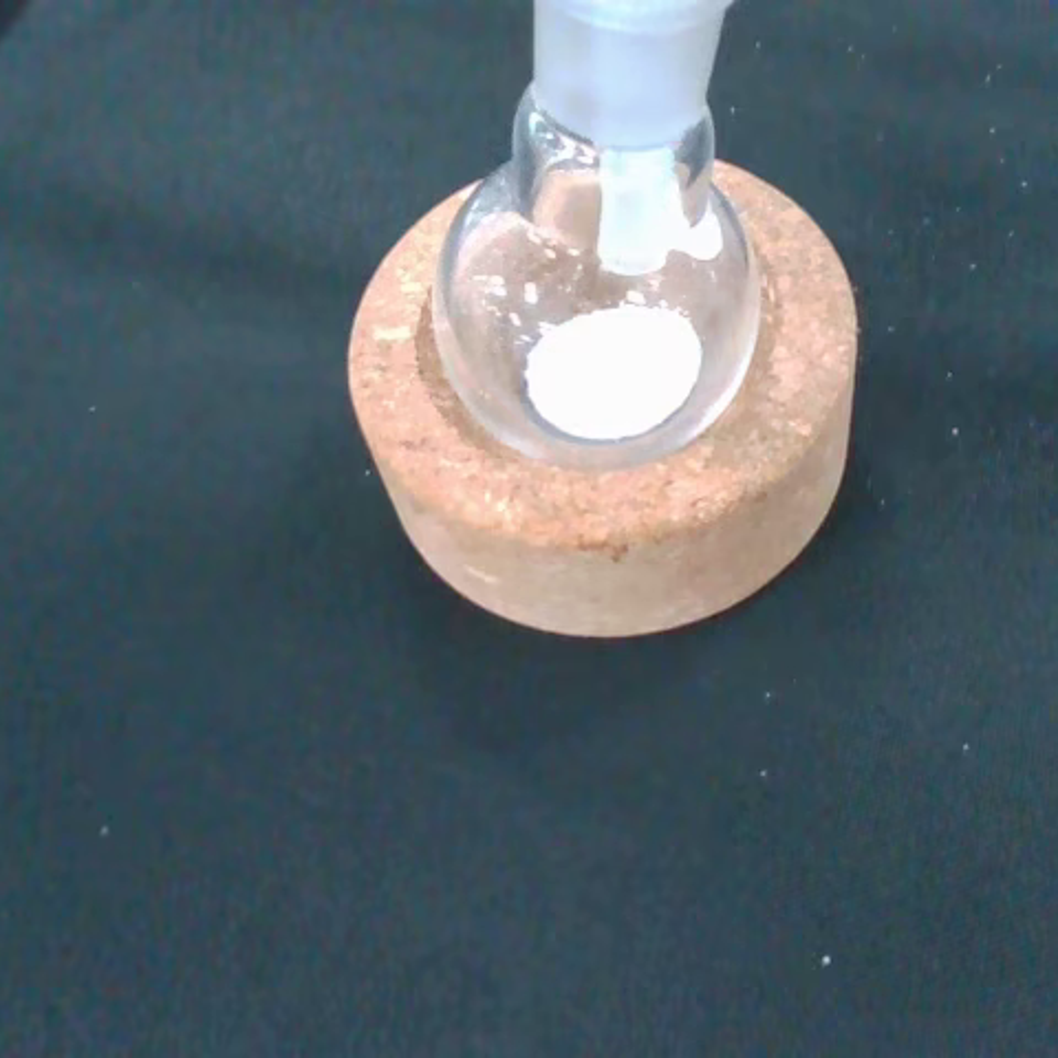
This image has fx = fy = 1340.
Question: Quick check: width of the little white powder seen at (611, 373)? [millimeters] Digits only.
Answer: 18

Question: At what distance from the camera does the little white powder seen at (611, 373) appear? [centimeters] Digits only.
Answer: 19.1

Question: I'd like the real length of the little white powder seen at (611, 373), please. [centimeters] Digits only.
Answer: 2.6

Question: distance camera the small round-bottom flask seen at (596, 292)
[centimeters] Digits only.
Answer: 18.7

